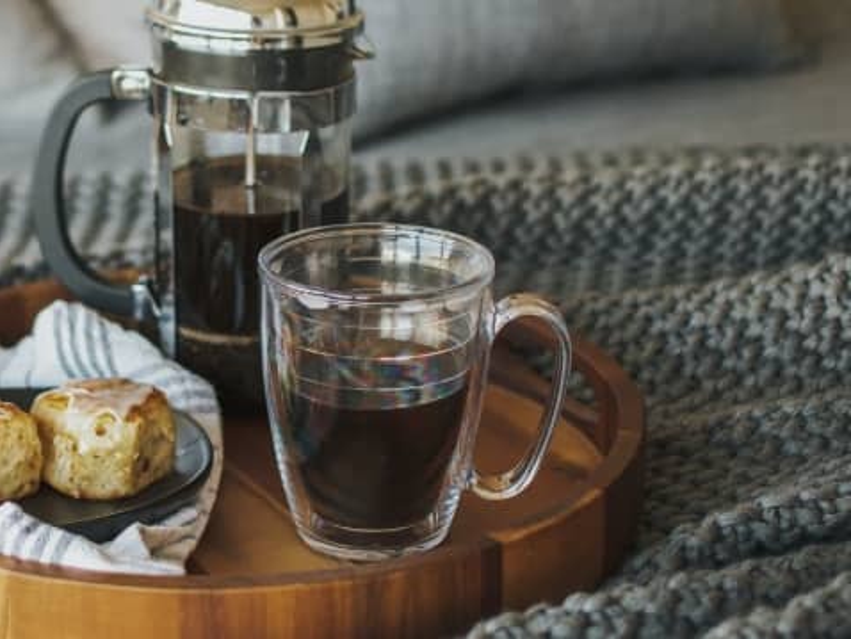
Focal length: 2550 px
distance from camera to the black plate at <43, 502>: 1.020 meters
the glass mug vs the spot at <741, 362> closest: the glass mug
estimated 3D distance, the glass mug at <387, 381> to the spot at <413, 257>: 0.069 meters
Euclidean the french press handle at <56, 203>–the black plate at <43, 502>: 0.185 meters
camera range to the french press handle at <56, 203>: 1.156 meters
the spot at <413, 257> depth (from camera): 1.020 meters
